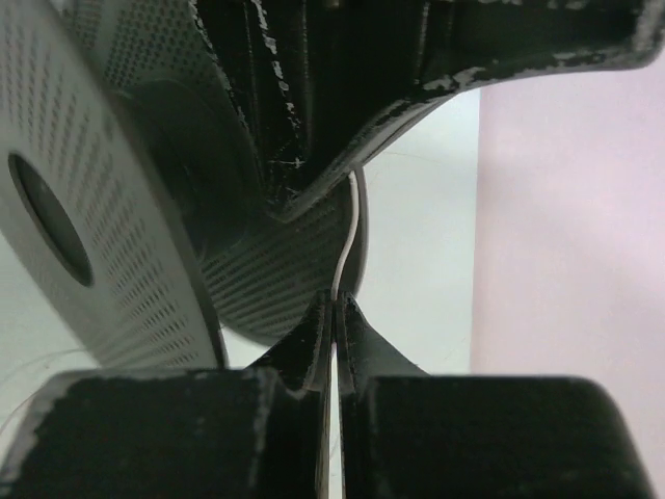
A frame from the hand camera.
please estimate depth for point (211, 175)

15 cm

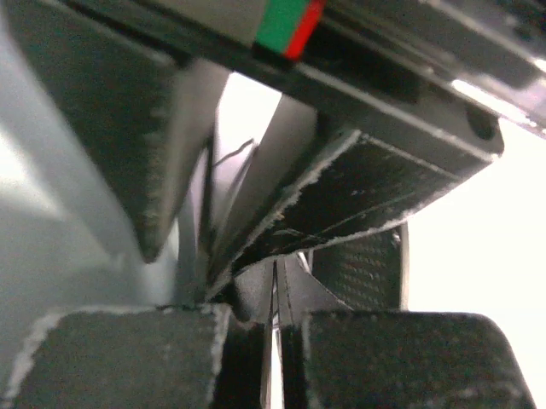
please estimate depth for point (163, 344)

3 cm

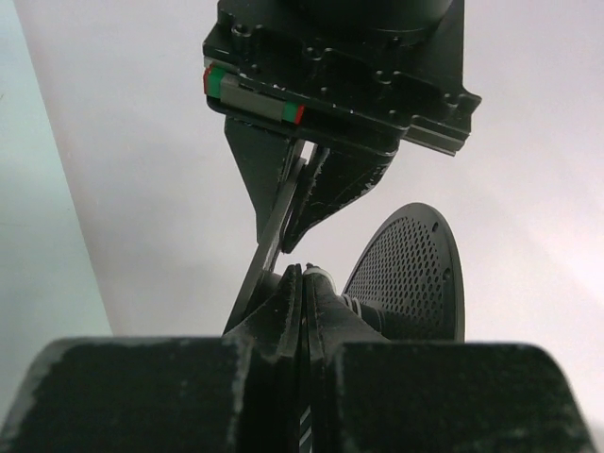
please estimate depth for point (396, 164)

52 cm

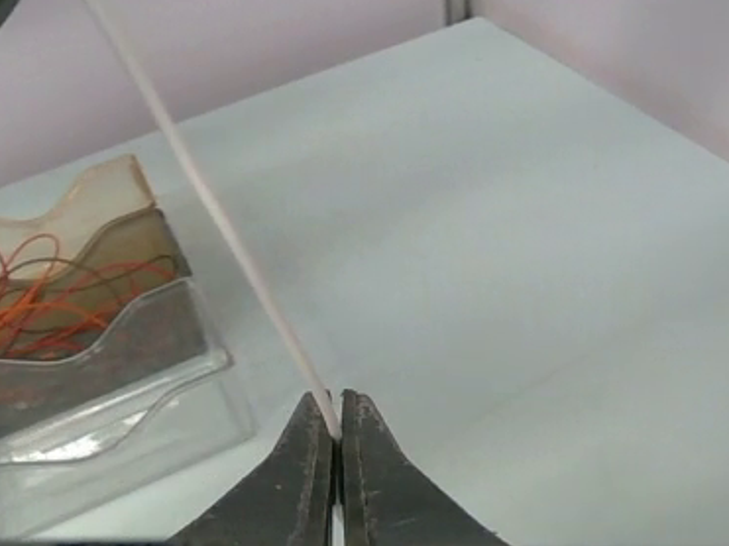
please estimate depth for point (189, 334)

46 cm

